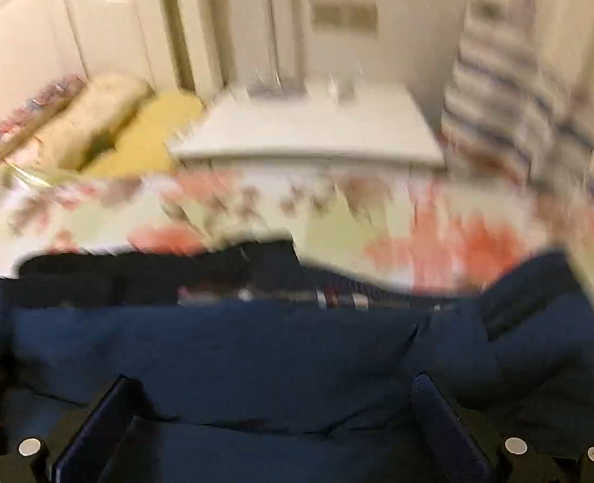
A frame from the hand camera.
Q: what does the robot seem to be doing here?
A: handling a garment on a bed
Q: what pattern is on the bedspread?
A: large blurry floral print
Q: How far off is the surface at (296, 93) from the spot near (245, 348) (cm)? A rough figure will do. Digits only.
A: 80
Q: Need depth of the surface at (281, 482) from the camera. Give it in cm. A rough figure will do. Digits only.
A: 9
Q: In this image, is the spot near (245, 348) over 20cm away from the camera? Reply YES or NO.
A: NO
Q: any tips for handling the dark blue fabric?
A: Pinch it firmly at the edge with both fingers and lift slowly so it doesn't slip or bunch up.
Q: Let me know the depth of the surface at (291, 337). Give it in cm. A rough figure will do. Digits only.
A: 11
